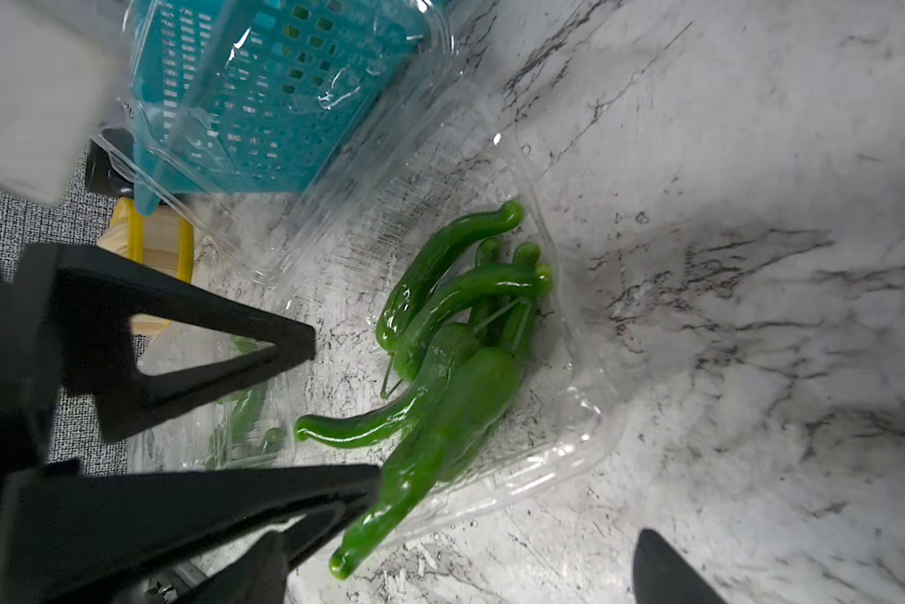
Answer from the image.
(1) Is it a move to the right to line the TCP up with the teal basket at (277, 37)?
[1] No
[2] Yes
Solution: 1
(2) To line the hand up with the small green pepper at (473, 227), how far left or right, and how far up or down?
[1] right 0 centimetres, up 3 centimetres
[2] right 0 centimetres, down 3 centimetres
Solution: 1
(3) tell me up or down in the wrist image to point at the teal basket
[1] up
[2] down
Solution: 1
